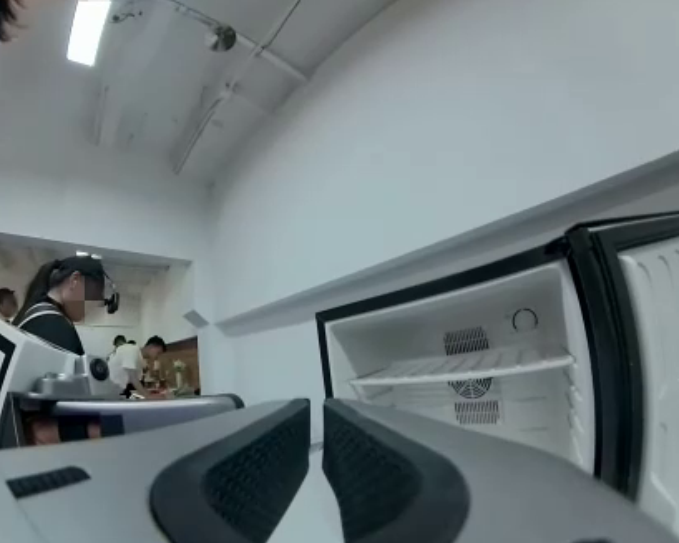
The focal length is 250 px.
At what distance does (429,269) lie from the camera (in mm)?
1077

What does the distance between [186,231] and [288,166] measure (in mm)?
1520

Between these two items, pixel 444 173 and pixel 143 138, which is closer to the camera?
pixel 444 173

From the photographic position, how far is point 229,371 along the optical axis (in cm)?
219.4

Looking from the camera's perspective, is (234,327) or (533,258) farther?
(234,327)

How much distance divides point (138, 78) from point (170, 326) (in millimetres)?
2932

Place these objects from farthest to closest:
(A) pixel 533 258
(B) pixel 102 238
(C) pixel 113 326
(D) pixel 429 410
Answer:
1. (C) pixel 113 326
2. (B) pixel 102 238
3. (D) pixel 429 410
4. (A) pixel 533 258

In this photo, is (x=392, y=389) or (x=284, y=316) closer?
(x=392, y=389)

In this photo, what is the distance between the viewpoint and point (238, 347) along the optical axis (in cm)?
212.9

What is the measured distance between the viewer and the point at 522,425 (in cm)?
37.6

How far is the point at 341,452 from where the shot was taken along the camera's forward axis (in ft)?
0.28

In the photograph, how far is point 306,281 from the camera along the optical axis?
143.6 cm

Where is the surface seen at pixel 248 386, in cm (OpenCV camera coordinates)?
(-78.0, 100.6, 196.9)

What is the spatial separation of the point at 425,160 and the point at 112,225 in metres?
2.67

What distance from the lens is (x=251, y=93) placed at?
1.80 metres

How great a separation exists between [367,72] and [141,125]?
2.30 metres

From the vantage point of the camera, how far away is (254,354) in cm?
194.6

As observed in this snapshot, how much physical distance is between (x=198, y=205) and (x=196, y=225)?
27.6 centimetres

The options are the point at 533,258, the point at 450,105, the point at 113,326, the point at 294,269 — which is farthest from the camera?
the point at 113,326

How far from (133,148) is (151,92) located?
2.834 feet

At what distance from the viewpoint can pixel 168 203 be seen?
2.34 m

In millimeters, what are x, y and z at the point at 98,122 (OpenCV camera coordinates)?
(-2348, -1547, 1622)

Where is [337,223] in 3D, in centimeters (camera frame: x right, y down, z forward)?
(-0.6, -25.4, 131.0)
